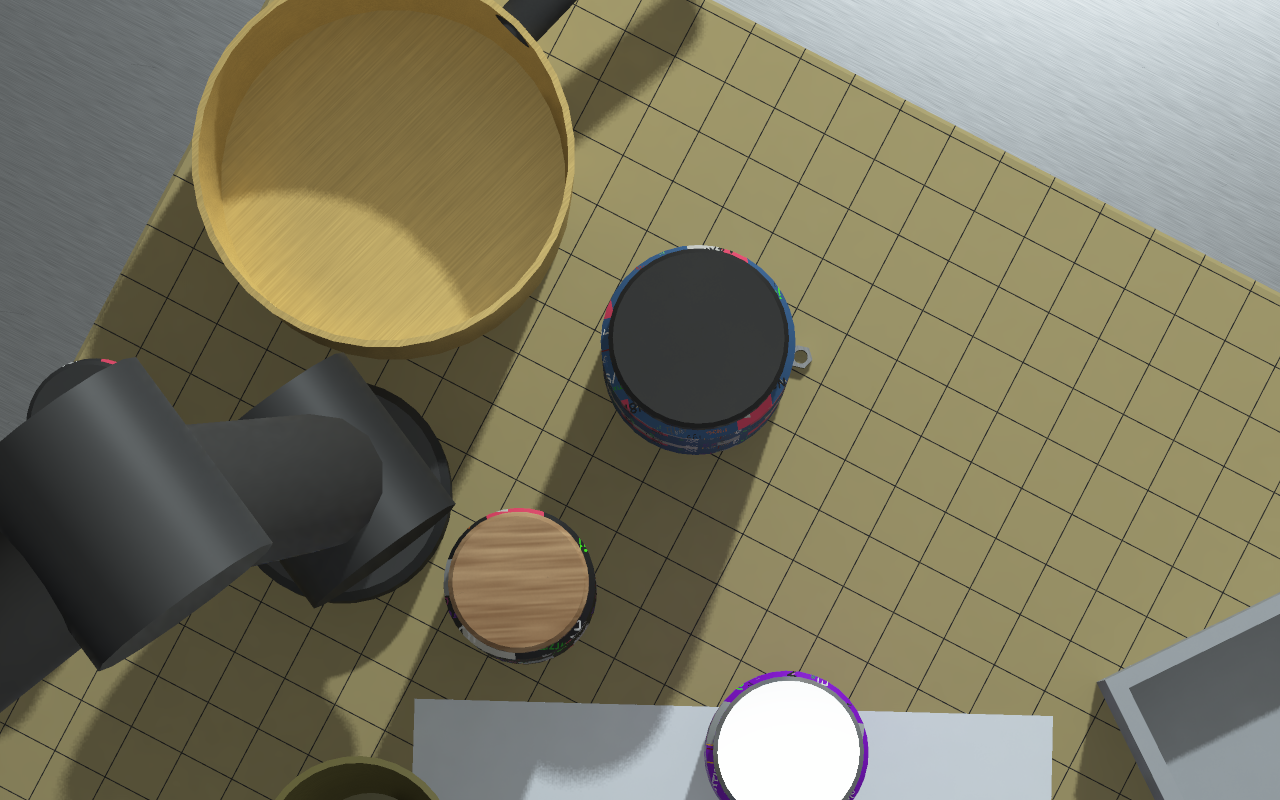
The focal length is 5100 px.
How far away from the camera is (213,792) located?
233.1 cm

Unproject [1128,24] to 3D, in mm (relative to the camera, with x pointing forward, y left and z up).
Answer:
(3217, -308, 237)

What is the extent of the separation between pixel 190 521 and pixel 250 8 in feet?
4.788

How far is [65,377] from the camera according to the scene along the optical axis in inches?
88.50

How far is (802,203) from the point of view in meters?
2.352

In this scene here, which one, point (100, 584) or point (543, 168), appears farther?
point (543, 168)

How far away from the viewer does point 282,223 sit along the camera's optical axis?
92.41 inches

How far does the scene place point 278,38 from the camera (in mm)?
2323

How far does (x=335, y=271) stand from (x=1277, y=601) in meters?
0.455

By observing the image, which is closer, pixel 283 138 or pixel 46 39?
pixel 283 138

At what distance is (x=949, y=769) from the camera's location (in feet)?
7.649

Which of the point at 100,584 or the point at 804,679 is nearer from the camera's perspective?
the point at 100,584

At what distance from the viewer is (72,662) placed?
7.664 ft

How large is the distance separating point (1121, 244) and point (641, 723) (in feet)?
1.024

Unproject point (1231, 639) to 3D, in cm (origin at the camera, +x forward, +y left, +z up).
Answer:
(233.3, -27.1, -11.0)

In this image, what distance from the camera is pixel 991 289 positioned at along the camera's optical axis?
2.349 metres

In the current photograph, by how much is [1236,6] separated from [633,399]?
110.0 centimetres
